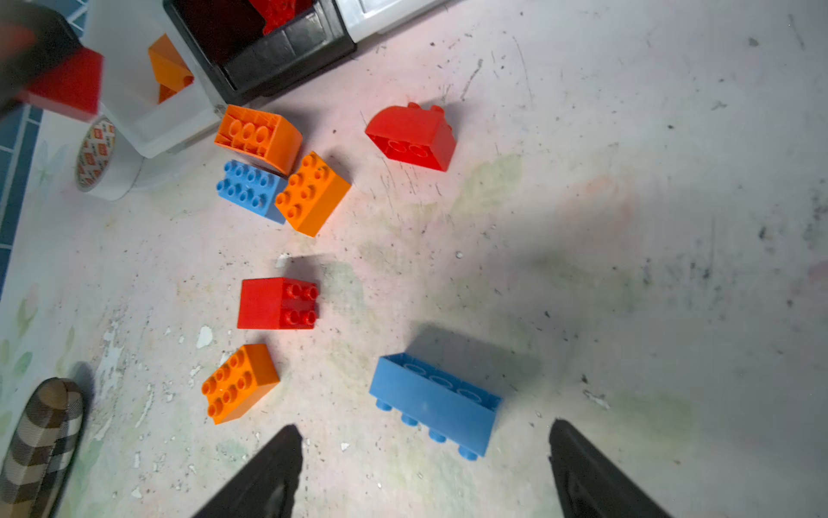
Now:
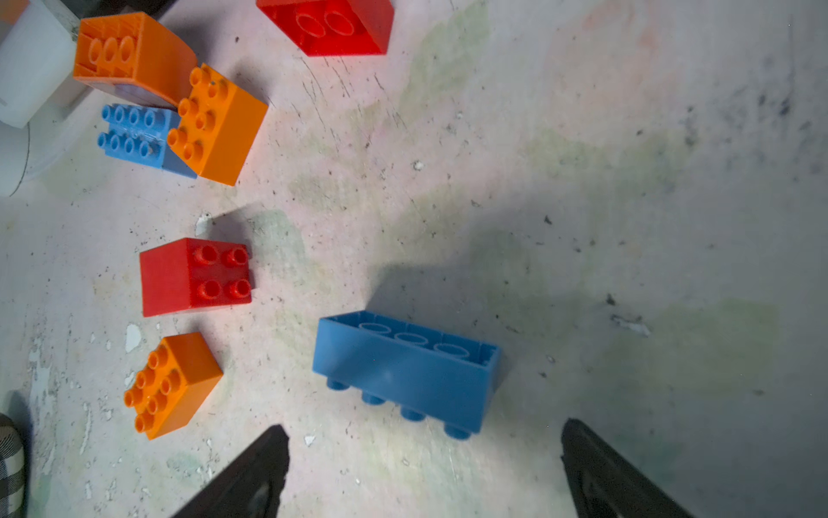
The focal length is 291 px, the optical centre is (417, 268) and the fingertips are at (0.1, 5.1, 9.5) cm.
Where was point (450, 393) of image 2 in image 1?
[465, 425]
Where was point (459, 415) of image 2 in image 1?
[471, 443]
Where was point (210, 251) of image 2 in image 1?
[296, 288]
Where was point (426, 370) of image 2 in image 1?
[451, 406]
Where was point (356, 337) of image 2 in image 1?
[403, 374]
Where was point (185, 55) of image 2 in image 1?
[298, 140]
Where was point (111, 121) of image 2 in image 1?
[231, 173]
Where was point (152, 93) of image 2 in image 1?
[273, 166]
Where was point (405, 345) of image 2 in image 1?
[437, 386]
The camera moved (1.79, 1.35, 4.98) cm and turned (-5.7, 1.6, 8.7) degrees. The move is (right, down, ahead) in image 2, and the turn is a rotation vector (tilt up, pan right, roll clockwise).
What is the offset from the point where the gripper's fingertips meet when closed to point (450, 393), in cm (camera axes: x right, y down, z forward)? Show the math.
Match in image 1: (465, 425)
Lens distortion: small
Without the rotation = (465, 425) rotated by (5.7, -1.6, -8.7) degrees = (475, 381)
Disparity in x = 475 - 450 = 25 px
Pixels from centre = 475 - 417 = 58 px
Depth = (focal length * move right - pixels from centre * move ahead) / disparity = (291 * 1.79 - 58 * 4.98) / 25 = (520.89 - 288.84) / 25 = 232.05 / 25 = 9.3 cm
Right of the camera ≈ 1.0 cm
Down from the camera ≈ 3.7 cm
From the fingertips = (right, down, depth) - fingertips = (1.0, 3.7, 9.3) - (0.1, 5.1, 9.5) = (0.9, -1.4, -0.2) cm
Would closing now pinch that exact spot? maybe
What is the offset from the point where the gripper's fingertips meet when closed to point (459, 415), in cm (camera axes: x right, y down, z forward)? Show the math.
Match in image 1: (471, 443)
Lens distortion: small, but non-square pixels can throw off triangulation
Depth ≈ 8.8 cm
Right of the camera ≈ 1.3 cm
Down from the camera ≈ 4.2 cm
From the fingertips = (right, down, depth) - fingertips = (1.3, 4.2, 8.8) - (0.1, 5.1, 9.5) = (1.2, -0.9, -0.7) cm
Would closing now pinch that exact spot? maybe
